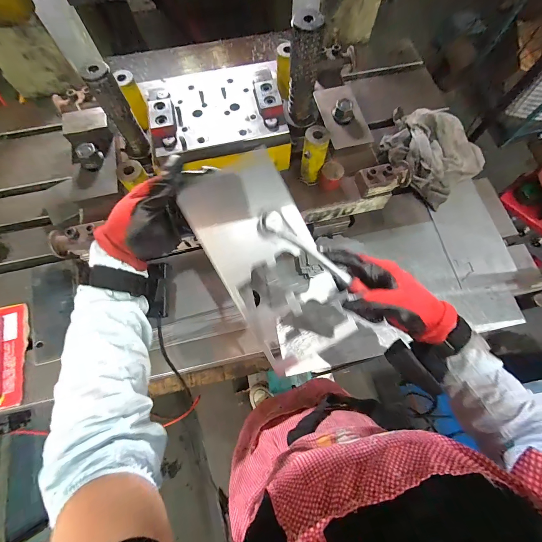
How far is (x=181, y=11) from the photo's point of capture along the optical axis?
1.656 metres

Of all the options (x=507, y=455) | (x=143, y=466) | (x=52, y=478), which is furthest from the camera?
(x=507, y=455)

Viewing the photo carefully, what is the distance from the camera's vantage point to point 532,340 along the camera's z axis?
153.2 cm

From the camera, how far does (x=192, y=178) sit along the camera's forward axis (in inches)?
12.96

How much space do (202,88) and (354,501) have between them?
0.601 meters

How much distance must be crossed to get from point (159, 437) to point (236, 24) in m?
2.182

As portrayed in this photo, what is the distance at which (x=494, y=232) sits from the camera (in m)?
0.645

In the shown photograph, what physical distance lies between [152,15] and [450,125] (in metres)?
1.895

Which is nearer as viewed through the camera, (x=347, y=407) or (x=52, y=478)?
(x=52, y=478)

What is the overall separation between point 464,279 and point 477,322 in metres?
0.093

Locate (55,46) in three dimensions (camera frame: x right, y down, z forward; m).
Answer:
(-0.530, -0.551, 0.690)

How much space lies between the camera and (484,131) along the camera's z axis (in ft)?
6.537

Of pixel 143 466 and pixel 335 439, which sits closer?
pixel 143 466

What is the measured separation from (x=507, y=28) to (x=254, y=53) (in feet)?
6.459

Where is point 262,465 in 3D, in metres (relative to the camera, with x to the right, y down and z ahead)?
(-0.013, 0.290, 0.418)

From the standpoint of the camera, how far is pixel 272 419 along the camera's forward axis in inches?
19.38

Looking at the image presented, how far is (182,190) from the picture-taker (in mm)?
326

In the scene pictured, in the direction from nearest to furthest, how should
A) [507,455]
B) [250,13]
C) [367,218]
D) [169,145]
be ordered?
[507,455]
[169,145]
[367,218]
[250,13]

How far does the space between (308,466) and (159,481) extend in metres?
0.146

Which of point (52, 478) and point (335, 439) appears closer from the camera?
point (52, 478)

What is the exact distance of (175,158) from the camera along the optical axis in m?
0.311

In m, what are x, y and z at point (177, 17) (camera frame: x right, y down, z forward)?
(-0.556, -1.516, 1.676)

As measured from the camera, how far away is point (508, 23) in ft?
6.056
